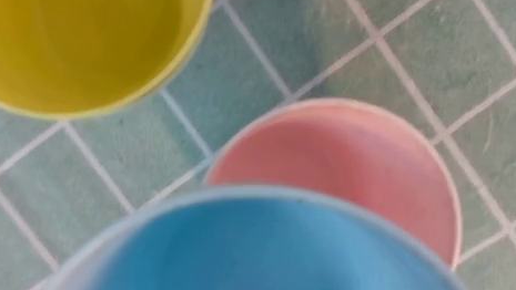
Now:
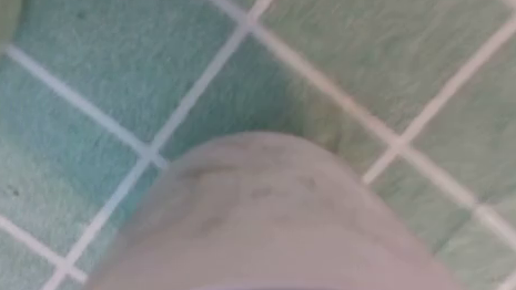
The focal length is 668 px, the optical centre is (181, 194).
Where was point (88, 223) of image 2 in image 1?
[159, 190]
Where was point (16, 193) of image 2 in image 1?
[120, 159]
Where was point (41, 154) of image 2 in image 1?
[146, 139]
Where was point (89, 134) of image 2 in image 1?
[180, 136]
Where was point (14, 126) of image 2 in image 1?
[136, 118]
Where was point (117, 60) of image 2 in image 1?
[212, 96]
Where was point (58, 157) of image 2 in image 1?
[155, 144]
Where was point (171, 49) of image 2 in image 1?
[246, 99]
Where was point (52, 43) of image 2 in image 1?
[178, 76]
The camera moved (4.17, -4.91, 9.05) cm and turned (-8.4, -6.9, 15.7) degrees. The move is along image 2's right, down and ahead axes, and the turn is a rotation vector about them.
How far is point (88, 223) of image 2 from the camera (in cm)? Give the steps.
Same point in image 1: (159, 190)
Lens distortion: small
Without the rotation = (159, 190) rotated by (8.4, 6.9, -15.7) degrees = (225, 87)
Parallax in x = 225 − 88 = 137 px
Pixels from centre = 225 − 181 = 44 px
Depth = (focal length × move right − pixels from centre × move ahead) ÷ parallax = (668 × 4.17 − 44 × 9.05) ÷ 137 = (2785.56 − 398.2) ÷ 137 = 2387.36 ÷ 137 = 17.4 cm
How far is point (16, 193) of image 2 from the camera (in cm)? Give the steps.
Same point in image 1: (120, 159)
Lens distortion: small
Without the rotation = (120, 159) rotated by (8.4, 6.9, -15.7) degrees = (179, 68)
Parallax in x = 179 − 16 = 163 px
Pixels from centre = 179 − 181 = -2 px
Depth = (focal length × move right − pixels from centre × move ahead) ÷ parallax = (668 × 4.17 − (-2) × 9.05) ÷ 163 = (2785.56 − (-18.1)) ÷ 163 = 2803.66 ÷ 163 = 17.2 cm
